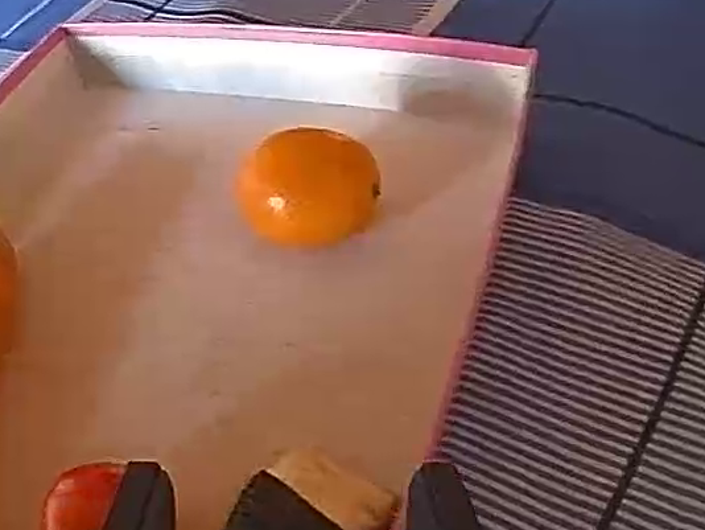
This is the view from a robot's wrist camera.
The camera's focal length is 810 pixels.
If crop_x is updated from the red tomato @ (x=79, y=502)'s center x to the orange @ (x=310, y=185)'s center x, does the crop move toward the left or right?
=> right
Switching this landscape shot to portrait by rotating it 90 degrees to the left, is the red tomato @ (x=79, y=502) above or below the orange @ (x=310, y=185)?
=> below
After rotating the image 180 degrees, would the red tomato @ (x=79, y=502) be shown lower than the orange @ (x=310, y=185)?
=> no
